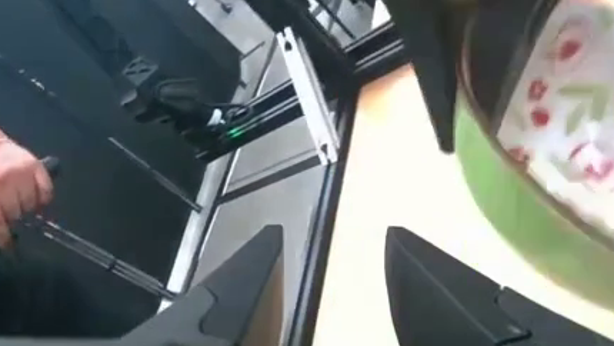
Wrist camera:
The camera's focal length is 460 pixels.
How far back from the lens is the surface at 474,52?
around 16 centimeters

Checking: how far is the surface at 83,119 from the surface at 197,22?
around 133 centimeters

Can you tell how far the surface at 130,9 is from the camera?
around 281 centimeters

Guess how far the surface at 449,238 is from the lens.
around 34 centimeters

is the surface at 569,332 closer than 9 centimeters to the camera
Yes or no?
yes

Camera-wise, the surface at 154,282 or the surface at 197,22, which is closer?
the surface at 154,282

Give the depth of the surface at 83,119 relative to the camera.
around 226 centimeters

How long would a straight line from the surface at 569,332 to the surface at 474,52 be?
around 12 centimeters

